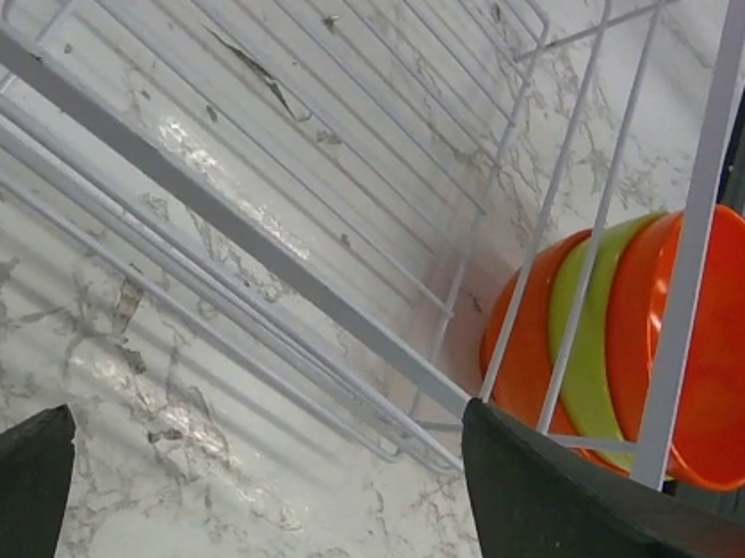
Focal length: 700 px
Compared with the spot now at the image centre, does the orange bowl at (733,402) slip out of the picture later or earlier when the camera turns right? Answer: later
With pixel columns counted from the left edge, is the orange bowl at (733,402)'s column minus the centre column positive or negative? Answer: positive
